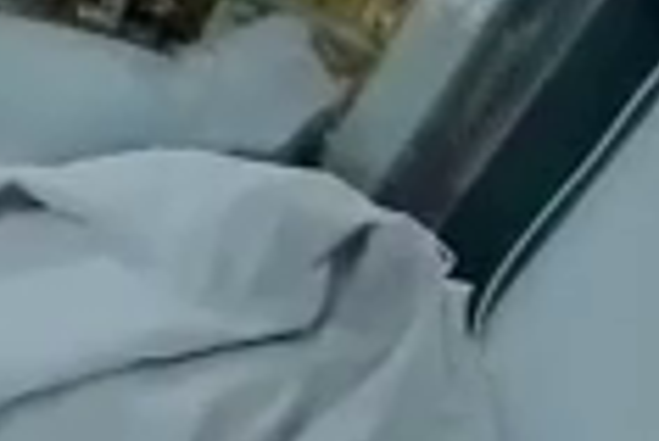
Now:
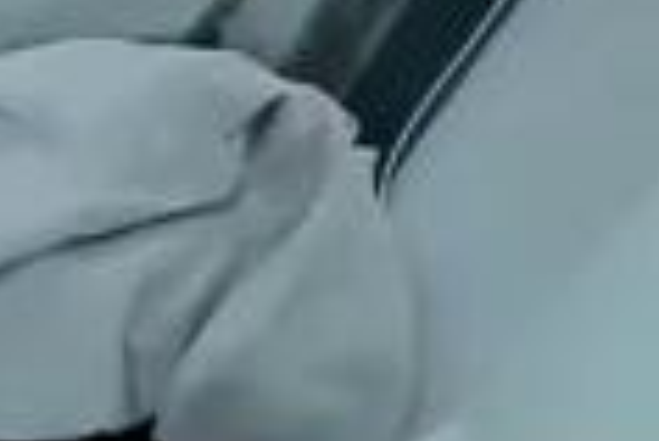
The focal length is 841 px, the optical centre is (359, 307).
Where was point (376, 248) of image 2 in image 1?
[464, 393]
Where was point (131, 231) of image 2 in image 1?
[203, 356]
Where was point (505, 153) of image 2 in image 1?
[610, 296]
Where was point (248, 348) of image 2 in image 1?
out of view
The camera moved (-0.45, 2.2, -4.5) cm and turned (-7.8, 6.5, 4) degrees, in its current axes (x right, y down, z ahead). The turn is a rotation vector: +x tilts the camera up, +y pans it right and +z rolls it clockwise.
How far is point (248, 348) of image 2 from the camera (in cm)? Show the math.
Match in image 1: out of view, so can't triangulate
Estimated depth: about 55.8 cm
